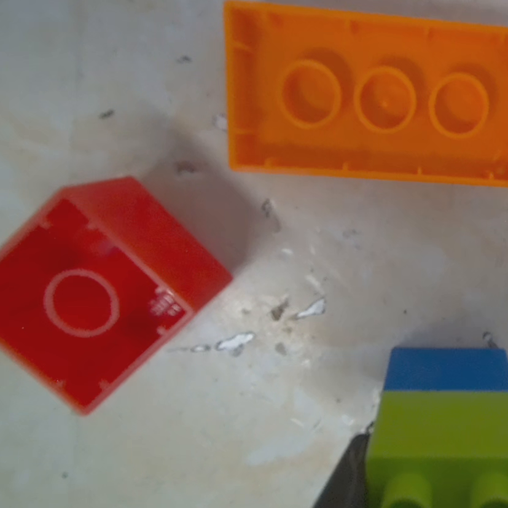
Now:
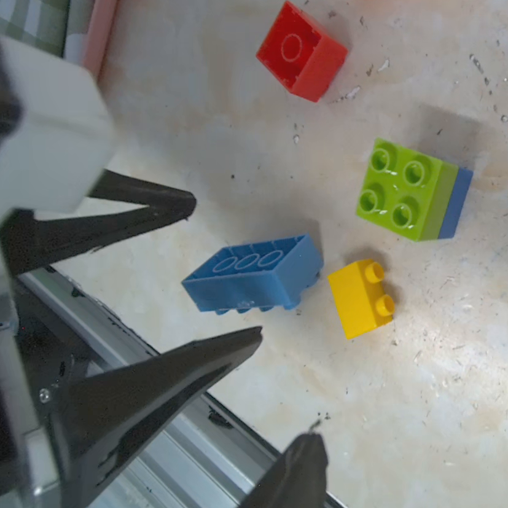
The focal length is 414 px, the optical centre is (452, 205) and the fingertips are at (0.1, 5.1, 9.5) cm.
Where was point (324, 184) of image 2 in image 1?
[155, 494]
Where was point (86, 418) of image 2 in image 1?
out of view
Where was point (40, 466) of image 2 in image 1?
out of view
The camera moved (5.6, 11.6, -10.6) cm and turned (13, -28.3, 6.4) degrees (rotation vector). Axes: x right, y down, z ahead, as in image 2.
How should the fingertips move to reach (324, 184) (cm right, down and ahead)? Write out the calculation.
In image 1: (155, 494)
Lens distortion: small
Without the rotation = (155, 494) rotated by (-13, 28.3, -6.4) degrees = (407, 605)
Shift in y = 605 − 184 = 421 px
Pixels from centre = 605 − 205 = 400 px
Depth = (focal length × move down − pixels from centre × move ahead) / shift = (414 × 11.6 − 400 × (-10.6)) / 421 = (4802.4 − (-4240)) / 421 = 9042.4 / 421 = 21.5 cm
Right of the camera = (x − centre x) × depth / focal length = (324 − 452) × 21.5 / 414 = -6.6 cm
Down from the camera = (y − centre y) × depth / focal length = (184 − 205) × 21.5 / 414 = -1.1 cm
From the fingertips = (right, down, depth) − fingertips = (-6.6, -1.1, 21.5) − (0.1, 5.1, 9.5) = (-6.7, -6.2, 12.0) cm
Would the fingertips close on that exact spot? no
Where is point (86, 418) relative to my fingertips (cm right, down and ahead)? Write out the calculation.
In image 1: out of view, so can't triangulate
Depth by eye ≈ 13.1 cm
Right of the camera ≈ -11.7 cm
Down from the camera ≈ 6.3 cm
From the fingertips = (right, down, depth) − fingertips = (-11.7, 6.3, 13.1) − (0.1, 5.1, 9.5) = (-11.8, 1.2, 3.6) cm
Would the fingertips close on that exact spot? no
